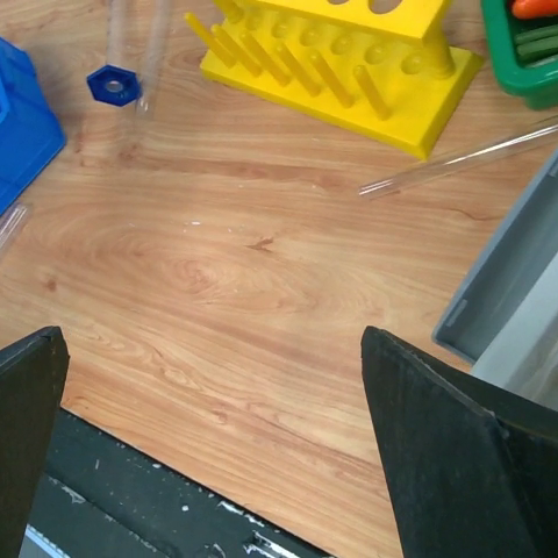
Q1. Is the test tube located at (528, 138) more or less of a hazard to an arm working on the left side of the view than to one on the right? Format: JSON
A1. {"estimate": "less"}

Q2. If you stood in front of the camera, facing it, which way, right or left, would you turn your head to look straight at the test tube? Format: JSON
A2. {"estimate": "left"}

